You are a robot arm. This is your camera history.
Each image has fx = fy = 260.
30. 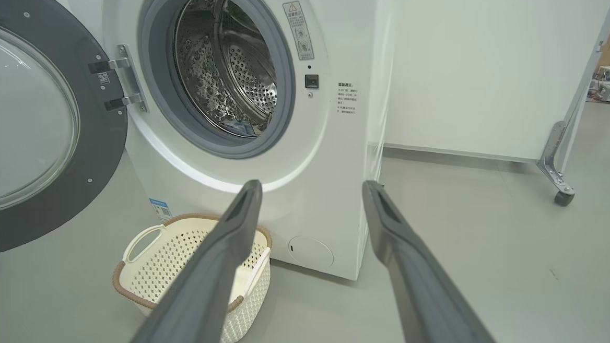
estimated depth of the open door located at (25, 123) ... 387 mm
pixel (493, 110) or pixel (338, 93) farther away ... pixel (493, 110)
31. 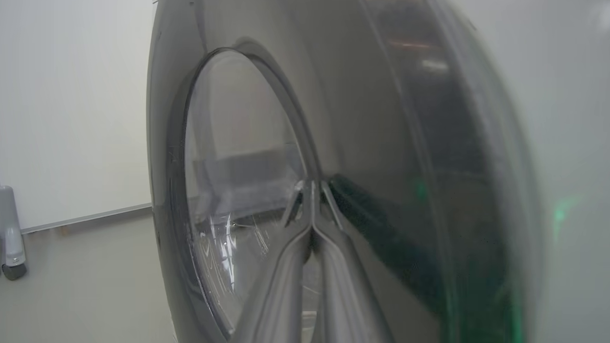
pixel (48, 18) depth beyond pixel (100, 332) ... 184 mm
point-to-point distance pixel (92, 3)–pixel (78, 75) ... 234 mm
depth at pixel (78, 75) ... 825 mm
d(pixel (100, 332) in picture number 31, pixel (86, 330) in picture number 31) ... 37 mm
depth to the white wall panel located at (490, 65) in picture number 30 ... 867 mm
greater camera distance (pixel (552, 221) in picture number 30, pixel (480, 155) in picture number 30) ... pixel (480, 155) in picture number 30
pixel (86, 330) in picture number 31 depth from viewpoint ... 582 mm
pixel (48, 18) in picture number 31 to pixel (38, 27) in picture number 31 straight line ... 41 mm
